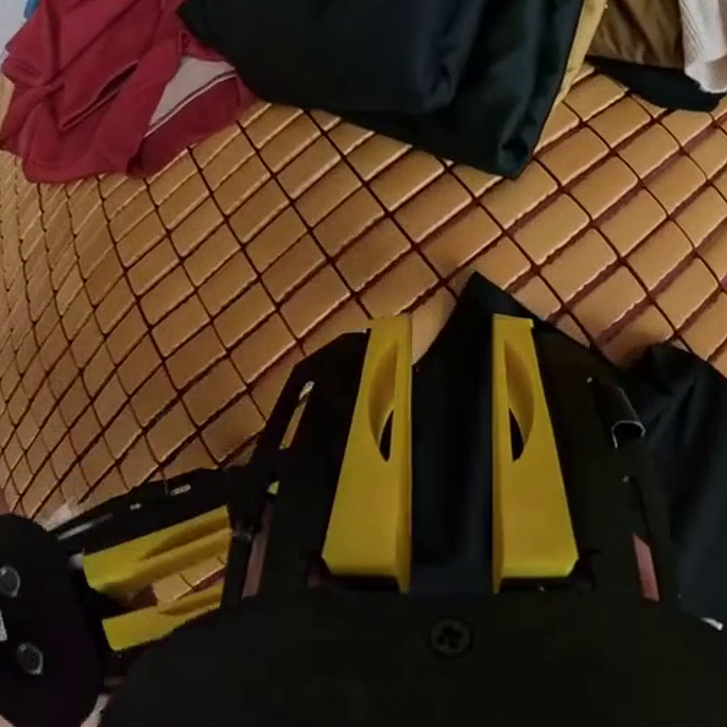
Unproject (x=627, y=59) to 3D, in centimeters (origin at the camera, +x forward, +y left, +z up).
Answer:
(14.9, -13.9, 16.8)

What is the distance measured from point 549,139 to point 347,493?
204 mm

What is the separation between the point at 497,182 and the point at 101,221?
281 mm

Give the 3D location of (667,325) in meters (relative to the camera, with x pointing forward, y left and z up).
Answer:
(0.163, -0.150, 0.016)

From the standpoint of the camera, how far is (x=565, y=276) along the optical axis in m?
0.18

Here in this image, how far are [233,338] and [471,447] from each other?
0.14 metres

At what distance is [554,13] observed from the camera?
0.13 metres

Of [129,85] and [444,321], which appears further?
[129,85]

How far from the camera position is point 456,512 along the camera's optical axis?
0.19 metres

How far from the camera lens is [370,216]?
0.21 meters

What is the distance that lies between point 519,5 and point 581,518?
0.20 metres

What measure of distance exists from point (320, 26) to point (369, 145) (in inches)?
2.80

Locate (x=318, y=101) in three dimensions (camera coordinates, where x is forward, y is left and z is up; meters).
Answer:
(0.196, 0.031, 0.141)

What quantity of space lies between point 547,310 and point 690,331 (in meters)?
0.08

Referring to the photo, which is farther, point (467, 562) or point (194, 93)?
point (194, 93)

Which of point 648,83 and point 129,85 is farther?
point 129,85

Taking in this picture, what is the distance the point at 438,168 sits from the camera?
0.20m

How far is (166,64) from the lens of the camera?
0.821 ft

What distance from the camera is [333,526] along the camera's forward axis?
69 millimetres

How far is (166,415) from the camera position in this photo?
238mm

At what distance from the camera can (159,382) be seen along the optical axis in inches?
9.44
